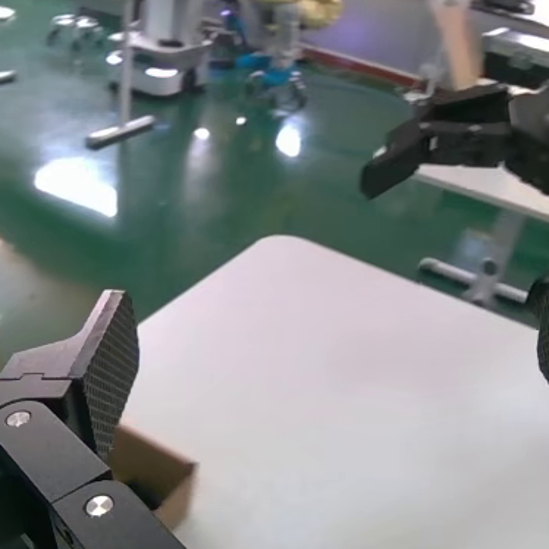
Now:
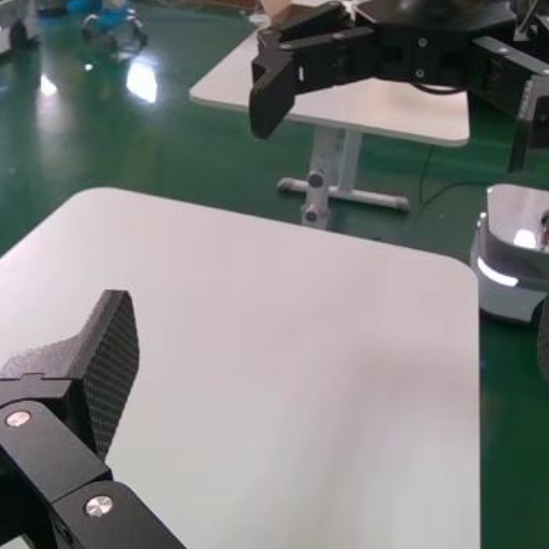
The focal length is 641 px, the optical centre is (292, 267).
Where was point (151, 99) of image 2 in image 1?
[296, 157]
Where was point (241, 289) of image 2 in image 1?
[440, 376]
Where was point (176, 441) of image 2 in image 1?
[374, 547]
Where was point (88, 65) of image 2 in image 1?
[242, 118]
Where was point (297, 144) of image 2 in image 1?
[442, 226]
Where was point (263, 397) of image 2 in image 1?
[473, 514]
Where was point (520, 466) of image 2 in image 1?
out of view
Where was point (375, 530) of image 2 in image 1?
out of view
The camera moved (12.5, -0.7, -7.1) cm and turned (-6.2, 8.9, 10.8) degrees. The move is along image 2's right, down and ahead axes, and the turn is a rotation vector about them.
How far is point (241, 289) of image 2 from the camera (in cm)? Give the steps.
Same point in image 1: (440, 376)
Lens distortion: small
With the camera's turn undone = (440, 376) rotated by (6.2, -8.9, -10.8) degrees = (348, 285)
Shift in x = 348 - 241 = 107 px
Pixels from centre = 348 - 292 = 56 px
Depth = (focal length * move right - pixels from centre * move ahead) / shift = (641 * 12.5 - 56 * (-7.1)) / 107 = (8012.5 - (-397.6)) / 107 = 8410.1 / 107 = 78.6 cm
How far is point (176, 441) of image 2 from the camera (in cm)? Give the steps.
Same point in image 1: (374, 547)
Lens distortion: small
With the camera's turn undone = (374, 547) rotated by (6.2, -8.9, -10.8) degrees = (315, 455)
Shift in x = 315 - 176 = 139 px
Pixels from centre = 315 - 292 = 23 px
Depth = (focal length * move right - pixels from centre * move ahead) / shift = (641 * 12.5 - 23 * (-7.1)) / 139 = (8012.5 - (-163.3)) / 139 = 8175.8 / 139 = 58.8 cm
